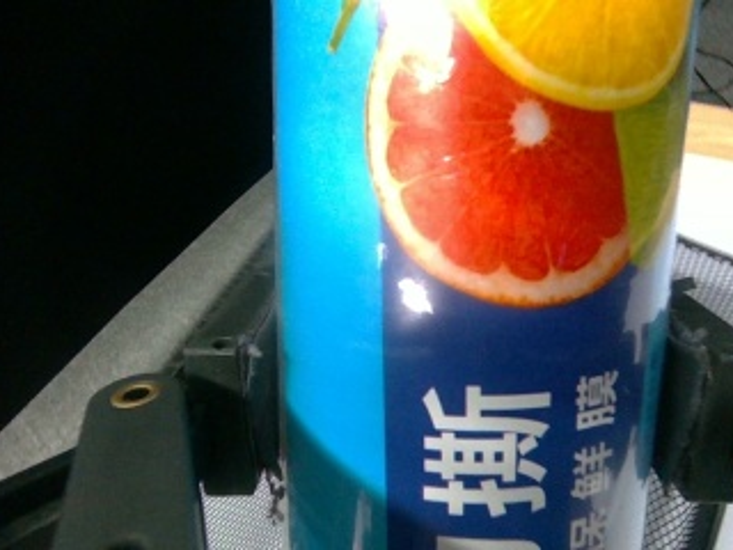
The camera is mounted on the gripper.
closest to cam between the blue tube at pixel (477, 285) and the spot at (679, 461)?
the blue tube at pixel (477, 285)
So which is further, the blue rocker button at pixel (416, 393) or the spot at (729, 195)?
I can't spot any blue rocker button.
